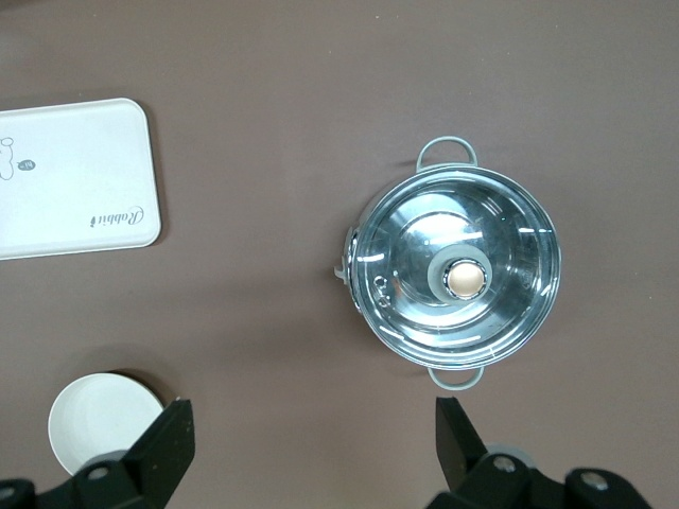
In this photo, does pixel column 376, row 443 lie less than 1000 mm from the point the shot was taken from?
Yes
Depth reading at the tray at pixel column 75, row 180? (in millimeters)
623 mm
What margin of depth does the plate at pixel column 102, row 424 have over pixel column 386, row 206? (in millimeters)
185 mm
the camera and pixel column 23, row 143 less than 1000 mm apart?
Yes
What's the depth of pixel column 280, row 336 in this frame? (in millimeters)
636 mm
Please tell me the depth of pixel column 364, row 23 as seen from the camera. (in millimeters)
577 mm
